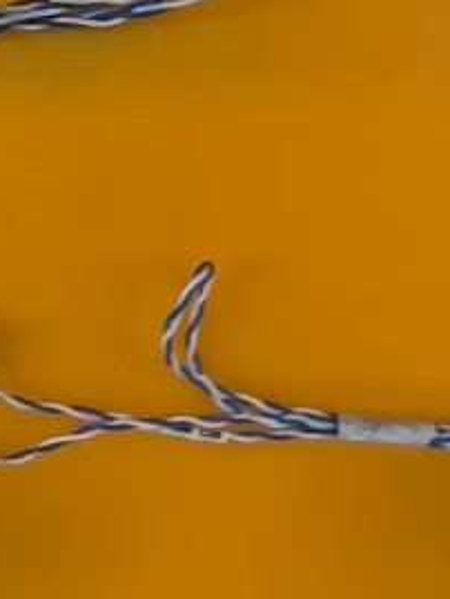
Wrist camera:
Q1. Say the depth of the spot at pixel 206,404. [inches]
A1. Roughly 7.5 inches

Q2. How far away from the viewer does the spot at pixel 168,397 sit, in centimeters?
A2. Roughly 19.0 centimeters

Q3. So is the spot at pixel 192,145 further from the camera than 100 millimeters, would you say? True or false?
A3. True

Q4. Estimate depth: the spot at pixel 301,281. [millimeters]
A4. Roughly 186 millimeters

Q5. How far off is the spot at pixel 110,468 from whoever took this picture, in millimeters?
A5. Roughly 193 millimeters

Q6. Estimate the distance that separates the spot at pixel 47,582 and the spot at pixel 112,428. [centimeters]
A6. Roughly 4.0 centimeters

